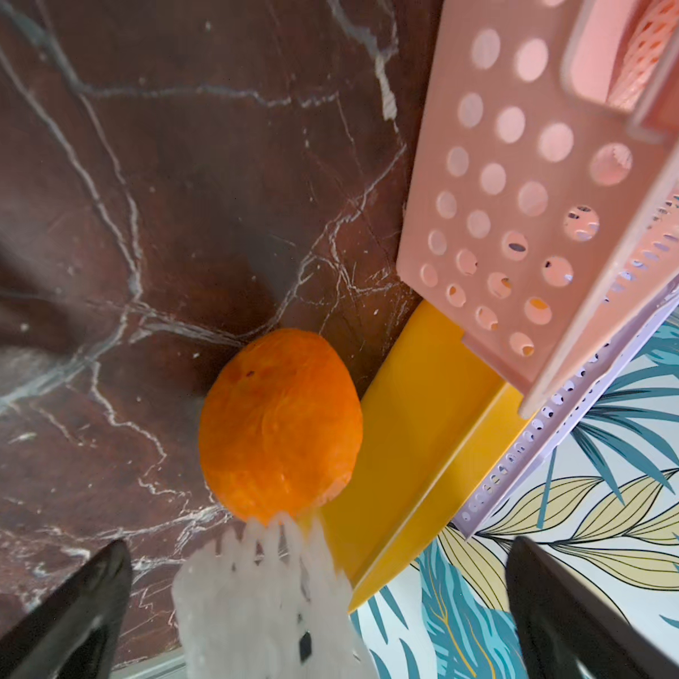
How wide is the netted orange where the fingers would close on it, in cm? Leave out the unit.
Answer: 5.7
